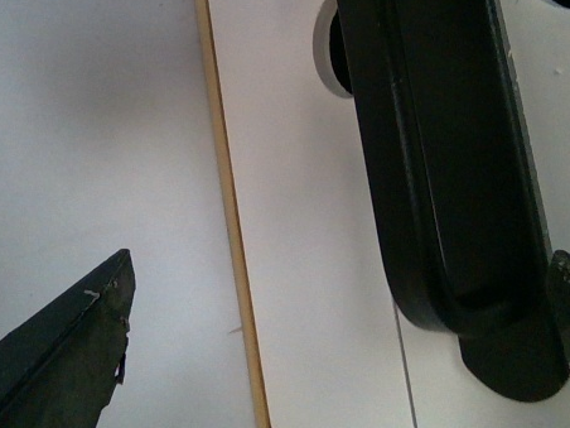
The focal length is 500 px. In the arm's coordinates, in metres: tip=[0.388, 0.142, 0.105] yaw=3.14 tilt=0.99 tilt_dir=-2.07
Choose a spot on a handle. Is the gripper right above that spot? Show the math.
Handle: at (454, 196)
Going straight down, the gripper lands at: (97, 285)
Gap right in the picture ≈ 0.029 m
Gap up in the picture ≈ 0.016 m
Picture right, in the arm's axes = (cos(yaw), sin(yaw)) = (cos(3.14), sin(3.14)) = (-1.000, 0.002)
Picture up, in the arm's axes = (-sin(yaw), cos(yaw)) = (-0.002, -1.000)
Move = gap right · picture right + gap up · picture up = 0.029 · (-1.000, 0.002) + 0.016 · (-0.002, -1.000) = (-0.029, -0.016) m
Target = tip + move = (0.388, 0.142) + (-0.029, -0.016) = (0.359, 0.126) m
Length of the move = √((-0.029)² + (-0.016)²) = 0.033 m
Lined up (within 0.02 m)? 0.033 ≥ 0.02, so no
